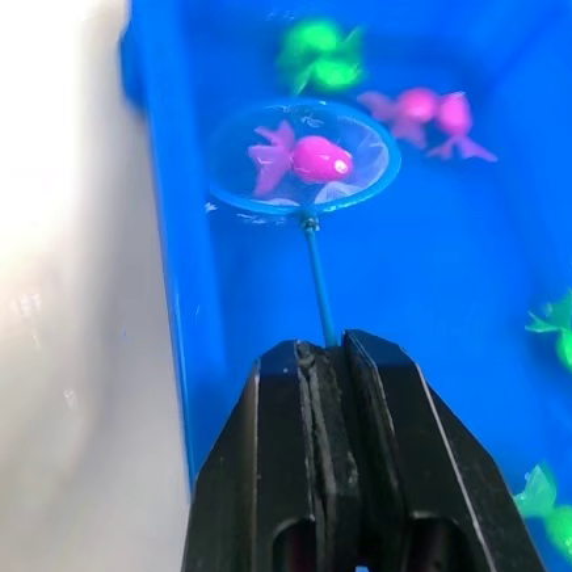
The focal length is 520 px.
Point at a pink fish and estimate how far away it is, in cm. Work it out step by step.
Position in the image: (315, 158)
Edge pixels: (254, 162), (338, 145)
Size in pixels = sqrt((338 - 254)^2 + (162 - 145)^2) = 86 px
Real size ≈ 3.1 cm
Distance = focal length * real size / size in pixels = 520 * 3.1 / 86 = 18.7 cm
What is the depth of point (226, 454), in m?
0.063
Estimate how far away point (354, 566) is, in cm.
6.1
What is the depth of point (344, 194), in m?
0.177
